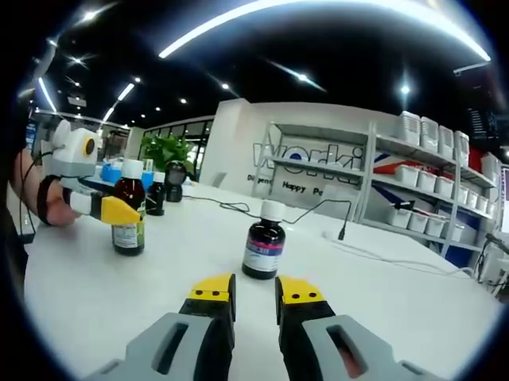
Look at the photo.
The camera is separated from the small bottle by 188 mm.
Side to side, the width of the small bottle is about 46 mm.
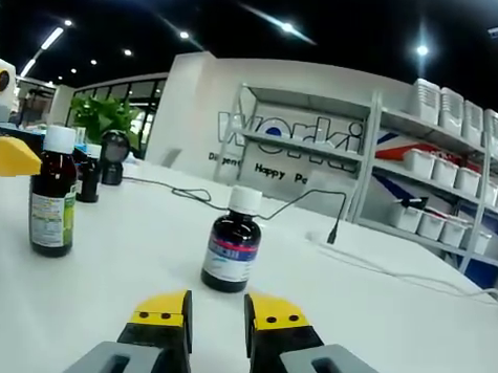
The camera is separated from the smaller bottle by 187 mm.
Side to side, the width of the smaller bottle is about 46 mm.
